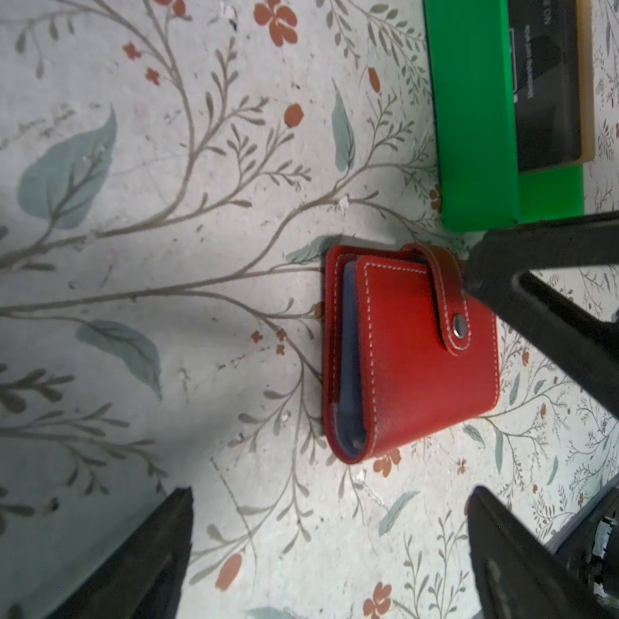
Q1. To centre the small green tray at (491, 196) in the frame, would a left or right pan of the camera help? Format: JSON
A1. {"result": "right"}

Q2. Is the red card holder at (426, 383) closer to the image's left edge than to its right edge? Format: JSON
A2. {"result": "no"}

